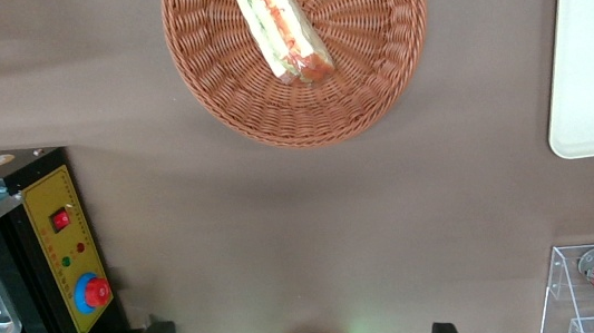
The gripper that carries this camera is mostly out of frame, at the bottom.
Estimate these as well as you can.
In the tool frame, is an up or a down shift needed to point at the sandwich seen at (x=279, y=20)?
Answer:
It's up in the gripper's frame.
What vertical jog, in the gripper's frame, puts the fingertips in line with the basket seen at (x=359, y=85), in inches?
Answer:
The gripper should go 4.7 inches up.
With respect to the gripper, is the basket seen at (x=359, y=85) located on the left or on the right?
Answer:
Looks like right.
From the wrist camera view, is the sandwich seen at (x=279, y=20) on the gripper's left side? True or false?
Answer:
true
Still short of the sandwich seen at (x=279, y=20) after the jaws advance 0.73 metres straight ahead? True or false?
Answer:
false
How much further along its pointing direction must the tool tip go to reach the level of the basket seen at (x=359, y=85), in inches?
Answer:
That'd be 16.0 inches.
